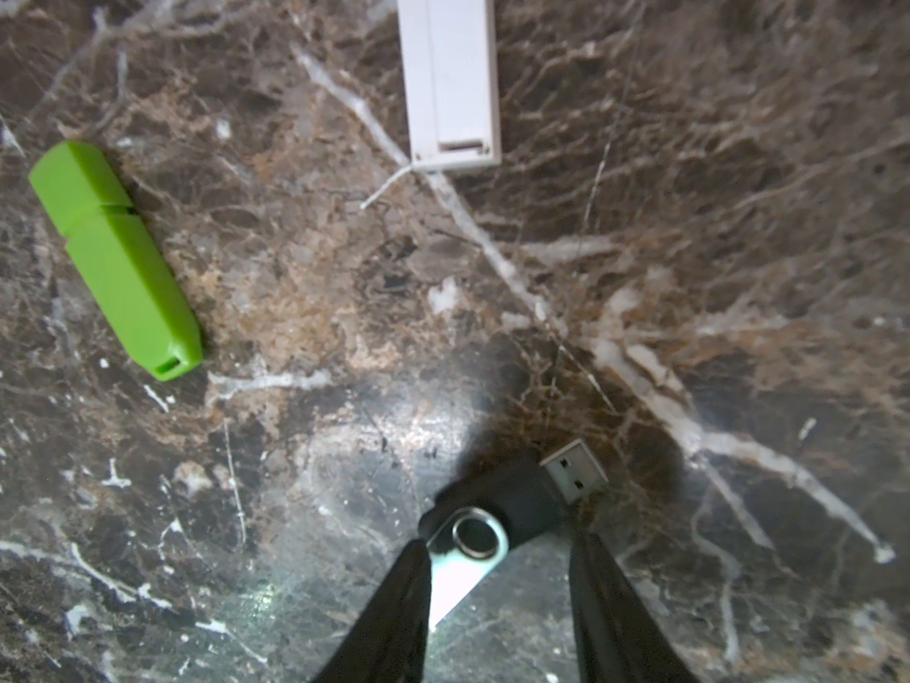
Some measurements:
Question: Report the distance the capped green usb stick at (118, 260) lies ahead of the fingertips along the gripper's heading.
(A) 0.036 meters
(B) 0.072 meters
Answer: A

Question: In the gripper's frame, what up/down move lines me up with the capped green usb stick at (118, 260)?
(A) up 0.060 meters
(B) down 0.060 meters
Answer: A

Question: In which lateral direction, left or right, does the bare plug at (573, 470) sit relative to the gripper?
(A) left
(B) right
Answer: B

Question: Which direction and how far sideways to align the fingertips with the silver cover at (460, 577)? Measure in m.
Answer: Left 0.011 meters

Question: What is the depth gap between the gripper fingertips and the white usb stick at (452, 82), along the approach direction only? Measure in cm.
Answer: 2.6 centimeters

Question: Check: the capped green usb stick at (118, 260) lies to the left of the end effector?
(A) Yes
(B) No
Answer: A

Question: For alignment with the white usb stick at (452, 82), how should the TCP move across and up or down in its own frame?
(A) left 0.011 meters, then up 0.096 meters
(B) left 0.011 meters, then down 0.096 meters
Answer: A

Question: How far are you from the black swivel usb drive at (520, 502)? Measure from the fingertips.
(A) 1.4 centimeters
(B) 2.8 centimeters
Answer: A

